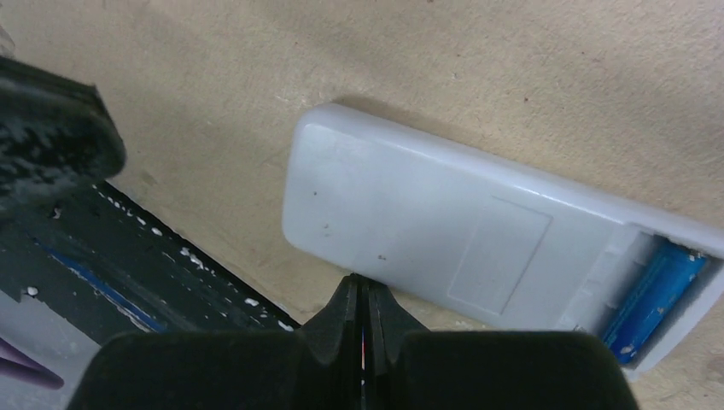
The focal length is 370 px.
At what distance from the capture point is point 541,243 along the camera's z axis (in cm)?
10.7

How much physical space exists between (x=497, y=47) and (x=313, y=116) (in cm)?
5.8

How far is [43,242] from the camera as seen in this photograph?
0.686 feet

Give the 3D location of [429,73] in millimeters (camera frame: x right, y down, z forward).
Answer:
(19, -43, 115)

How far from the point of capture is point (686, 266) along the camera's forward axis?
0.098 m

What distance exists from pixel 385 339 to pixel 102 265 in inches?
7.63

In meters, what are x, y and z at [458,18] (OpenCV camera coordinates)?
(0.026, -0.055, 0.107)

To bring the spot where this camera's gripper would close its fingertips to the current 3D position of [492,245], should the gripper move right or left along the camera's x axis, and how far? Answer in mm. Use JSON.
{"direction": "right", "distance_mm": 39}

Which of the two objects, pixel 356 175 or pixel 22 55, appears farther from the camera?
pixel 22 55

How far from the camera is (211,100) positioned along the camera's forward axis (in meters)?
0.143

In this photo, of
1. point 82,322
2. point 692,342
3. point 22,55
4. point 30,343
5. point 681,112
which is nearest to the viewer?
point 681,112

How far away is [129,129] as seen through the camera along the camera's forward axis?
163 millimetres

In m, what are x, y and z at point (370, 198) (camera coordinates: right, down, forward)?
(0.000, -0.004, 0.119)

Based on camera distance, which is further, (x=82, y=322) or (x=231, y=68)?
(x=82, y=322)

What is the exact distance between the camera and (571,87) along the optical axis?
0.343 ft

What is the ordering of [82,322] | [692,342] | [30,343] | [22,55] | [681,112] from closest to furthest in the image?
1. [681,112]
2. [692,342]
3. [22,55]
4. [82,322]
5. [30,343]

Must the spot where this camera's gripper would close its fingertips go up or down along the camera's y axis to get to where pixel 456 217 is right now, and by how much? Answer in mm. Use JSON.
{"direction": "up", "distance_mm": 24}

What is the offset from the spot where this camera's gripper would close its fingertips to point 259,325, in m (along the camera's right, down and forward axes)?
(-0.052, 0.031, 0.035)

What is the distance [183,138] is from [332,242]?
0.081m

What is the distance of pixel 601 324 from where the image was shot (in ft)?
0.373

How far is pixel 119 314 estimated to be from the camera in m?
0.212

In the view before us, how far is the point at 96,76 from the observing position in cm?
15.7

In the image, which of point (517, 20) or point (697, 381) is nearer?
point (517, 20)

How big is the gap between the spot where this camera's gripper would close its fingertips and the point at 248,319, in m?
0.074

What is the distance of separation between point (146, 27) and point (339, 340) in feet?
0.457

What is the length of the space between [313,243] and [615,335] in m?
0.101

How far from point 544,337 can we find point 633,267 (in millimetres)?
92
